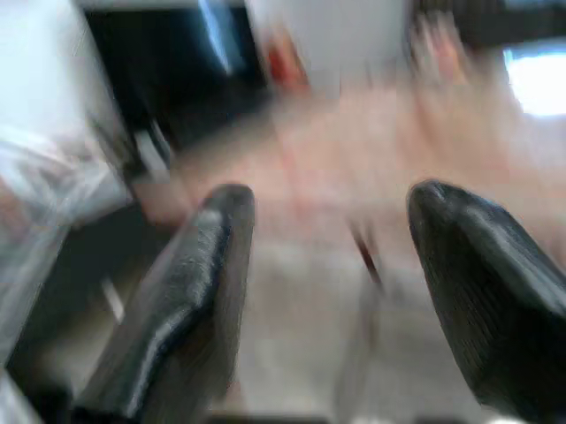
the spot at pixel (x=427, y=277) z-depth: 0.092m.
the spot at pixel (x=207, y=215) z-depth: 0.072m.
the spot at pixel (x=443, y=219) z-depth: 0.077m.
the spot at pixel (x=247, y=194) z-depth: 0.091m.
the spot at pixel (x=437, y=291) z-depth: 0.085m.
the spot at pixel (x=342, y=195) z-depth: 0.424m.
